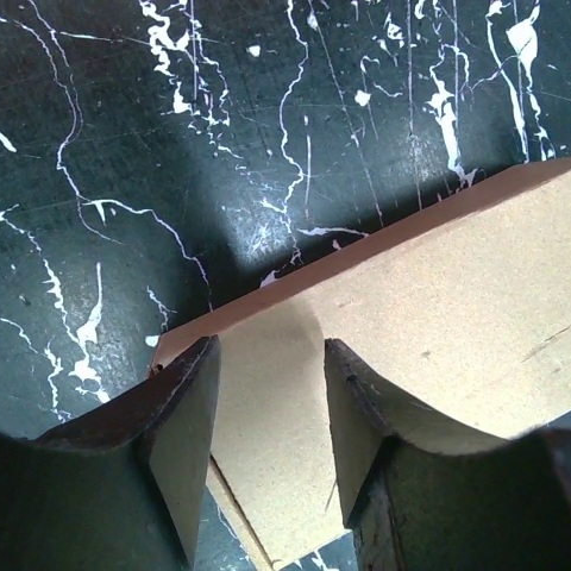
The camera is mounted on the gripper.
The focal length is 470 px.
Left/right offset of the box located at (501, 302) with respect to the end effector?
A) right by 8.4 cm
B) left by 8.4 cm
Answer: A
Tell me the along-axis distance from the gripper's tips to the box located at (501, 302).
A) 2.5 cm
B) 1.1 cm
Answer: A
